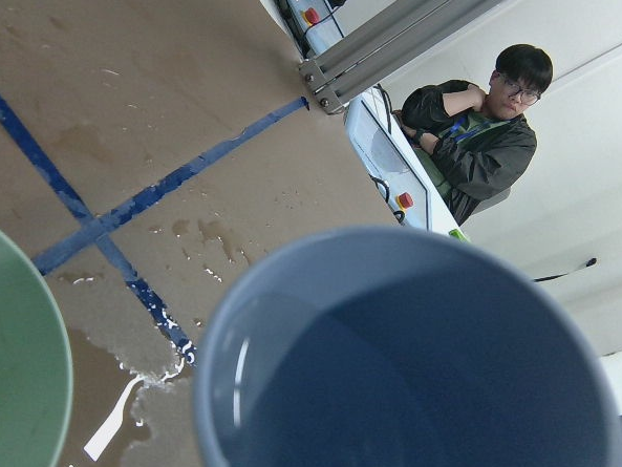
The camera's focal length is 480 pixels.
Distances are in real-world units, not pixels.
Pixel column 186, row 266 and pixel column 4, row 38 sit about 6.0 inches from each other.
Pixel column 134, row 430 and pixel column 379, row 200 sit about 17.2 inches from each other.
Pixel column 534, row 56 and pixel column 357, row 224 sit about 56.1 inches from each other.
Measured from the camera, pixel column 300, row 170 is 18.4 inches away.
